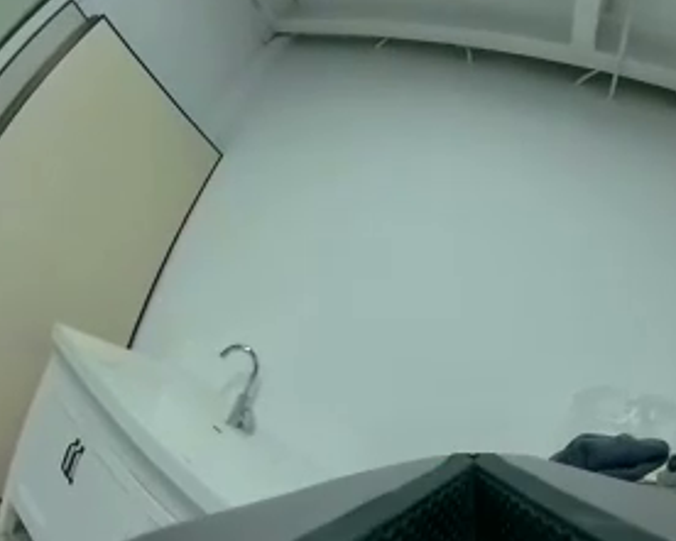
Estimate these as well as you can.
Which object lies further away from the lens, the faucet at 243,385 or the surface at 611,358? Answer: faucet at 243,385
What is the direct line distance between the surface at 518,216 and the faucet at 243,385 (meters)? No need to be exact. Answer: 1.2
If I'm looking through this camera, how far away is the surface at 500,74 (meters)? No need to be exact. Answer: 1.7
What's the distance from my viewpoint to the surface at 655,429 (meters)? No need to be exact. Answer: 0.5
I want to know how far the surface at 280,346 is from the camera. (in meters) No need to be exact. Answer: 1.4
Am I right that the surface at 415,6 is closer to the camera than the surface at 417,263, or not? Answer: No.
